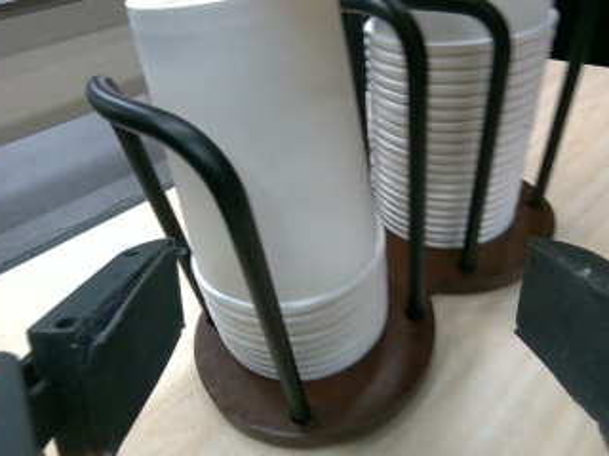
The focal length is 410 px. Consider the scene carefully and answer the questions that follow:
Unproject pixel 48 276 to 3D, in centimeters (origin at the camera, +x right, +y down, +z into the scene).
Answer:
(-15.2, 2.9, 25.0)

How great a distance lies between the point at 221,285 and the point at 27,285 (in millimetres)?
174

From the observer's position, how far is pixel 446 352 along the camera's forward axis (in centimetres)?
17.1

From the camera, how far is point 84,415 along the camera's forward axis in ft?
0.21

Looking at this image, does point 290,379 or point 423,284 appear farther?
point 423,284

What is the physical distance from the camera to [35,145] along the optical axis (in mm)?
1900

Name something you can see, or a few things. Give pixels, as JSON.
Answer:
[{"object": "black wire cup holder", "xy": [248, 228]}]

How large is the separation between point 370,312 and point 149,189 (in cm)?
9.0

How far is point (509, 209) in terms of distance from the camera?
0.20 metres

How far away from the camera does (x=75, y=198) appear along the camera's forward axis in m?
1.54

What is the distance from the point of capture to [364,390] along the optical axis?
0.15 metres

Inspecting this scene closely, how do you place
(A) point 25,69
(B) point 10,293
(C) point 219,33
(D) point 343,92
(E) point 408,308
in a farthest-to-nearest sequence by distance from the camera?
(A) point 25,69
(B) point 10,293
(E) point 408,308
(D) point 343,92
(C) point 219,33

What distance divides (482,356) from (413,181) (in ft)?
0.28

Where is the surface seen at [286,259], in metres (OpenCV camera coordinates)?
(-0.005, 0.009, 0.122)

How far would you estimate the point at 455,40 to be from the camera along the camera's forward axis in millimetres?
143

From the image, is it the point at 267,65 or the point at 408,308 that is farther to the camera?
the point at 408,308

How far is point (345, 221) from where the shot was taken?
0.13 meters

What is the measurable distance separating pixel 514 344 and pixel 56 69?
1.45 m
